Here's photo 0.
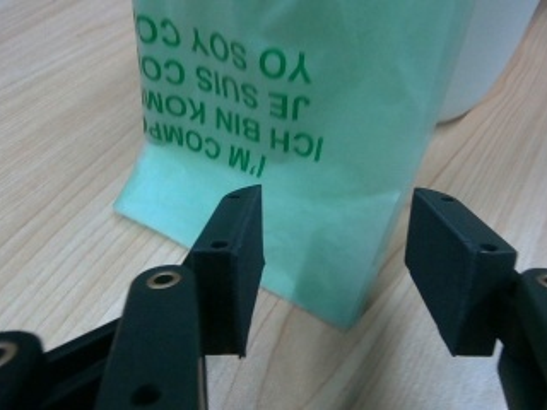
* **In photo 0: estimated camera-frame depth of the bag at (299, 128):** 11.5 cm.
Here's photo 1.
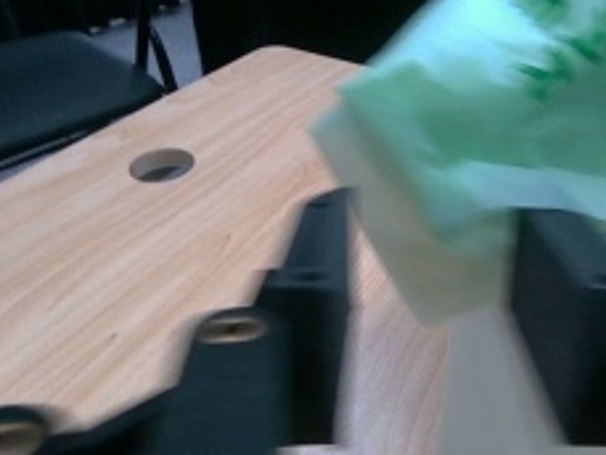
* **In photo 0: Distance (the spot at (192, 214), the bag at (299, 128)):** 5.0 cm.
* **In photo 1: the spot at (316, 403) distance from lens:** 8.3 cm.
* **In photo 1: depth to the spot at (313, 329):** 7.9 cm.
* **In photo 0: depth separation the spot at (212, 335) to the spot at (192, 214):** 5.9 cm.
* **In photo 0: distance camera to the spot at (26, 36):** 24.8 cm.
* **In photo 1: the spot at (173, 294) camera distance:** 35.6 cm.
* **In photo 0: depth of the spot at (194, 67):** 12.1 cm.
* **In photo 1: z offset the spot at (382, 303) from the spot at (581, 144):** 22.9 cm.
